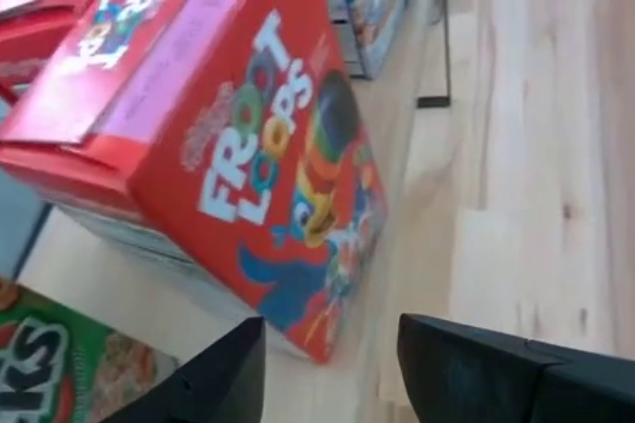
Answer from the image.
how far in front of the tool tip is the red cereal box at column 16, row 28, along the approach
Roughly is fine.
Still 1 in.

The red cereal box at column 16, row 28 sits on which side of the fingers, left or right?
Pretty sure it's left.

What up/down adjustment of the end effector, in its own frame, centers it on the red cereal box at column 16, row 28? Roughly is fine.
Go 3 in up.

